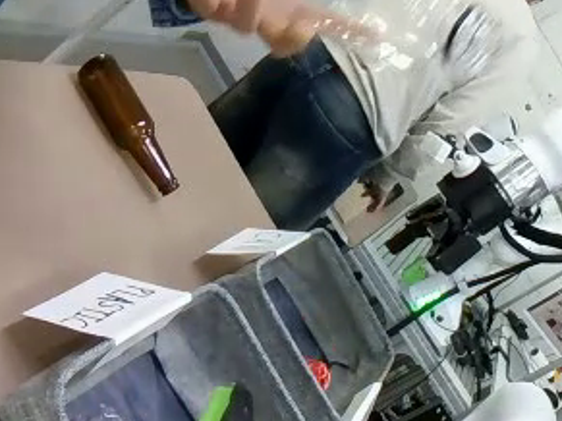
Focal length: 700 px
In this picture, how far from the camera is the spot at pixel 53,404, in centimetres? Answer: approximately 47.9 centimeters
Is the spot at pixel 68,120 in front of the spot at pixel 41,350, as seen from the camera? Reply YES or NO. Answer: NO
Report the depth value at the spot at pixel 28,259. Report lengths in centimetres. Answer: approximately 68.5 centimeters
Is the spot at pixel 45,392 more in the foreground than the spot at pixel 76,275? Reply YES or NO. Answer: YES
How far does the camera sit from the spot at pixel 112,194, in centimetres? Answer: approximately 90.0 centimeters
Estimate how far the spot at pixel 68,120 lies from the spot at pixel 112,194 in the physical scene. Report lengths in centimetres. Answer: approximately 12.3 centimeters
